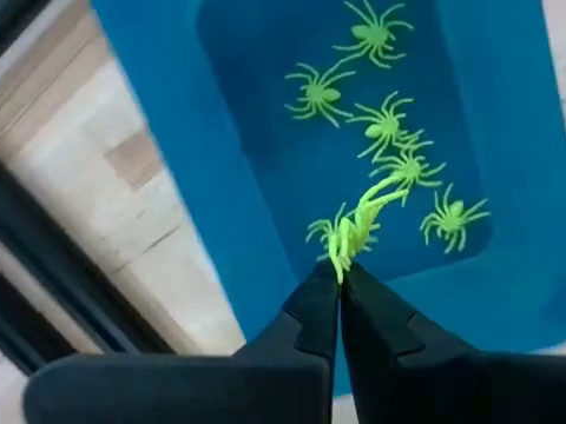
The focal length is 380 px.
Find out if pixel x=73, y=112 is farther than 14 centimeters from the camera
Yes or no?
yes
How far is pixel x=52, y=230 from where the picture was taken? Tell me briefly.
The estimated depth of pixel x=52, y=230 from the camera is 21.8 centimeters.
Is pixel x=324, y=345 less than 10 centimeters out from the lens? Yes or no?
yes
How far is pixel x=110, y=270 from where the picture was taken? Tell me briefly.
Relative to the camera, pixel x=110, y=270 sits at a depth of 22.7 centimeters.
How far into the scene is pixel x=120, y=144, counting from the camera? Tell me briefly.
Pixel x=120, y=144 appears at a camera distance of 20.4 centimeters.
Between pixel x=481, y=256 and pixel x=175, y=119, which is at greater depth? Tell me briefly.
Measured from the camera, the farther of pixel x=481, y=256 and pixel x=175, y=119 is pixel x=481, y=256.
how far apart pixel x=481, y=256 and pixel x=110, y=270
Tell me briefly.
The direct distance between pixel x=481, y=256 and pixel x=110, y=270 works out to 20.5 centimeters.
